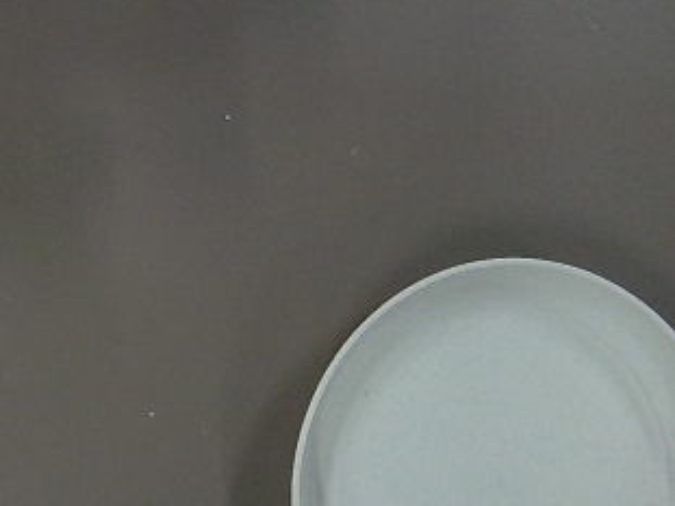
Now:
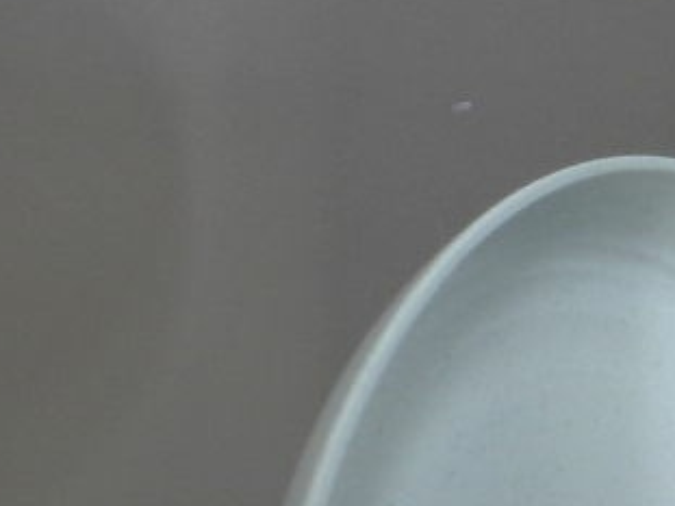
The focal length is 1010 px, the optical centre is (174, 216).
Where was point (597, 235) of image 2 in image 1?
out of view
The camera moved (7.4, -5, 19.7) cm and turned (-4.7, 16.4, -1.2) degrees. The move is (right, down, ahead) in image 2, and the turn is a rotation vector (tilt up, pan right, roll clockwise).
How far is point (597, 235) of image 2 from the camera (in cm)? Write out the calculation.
Match in image 1: out of view, so can't triangulate
Depth ≈ 21.8 cm
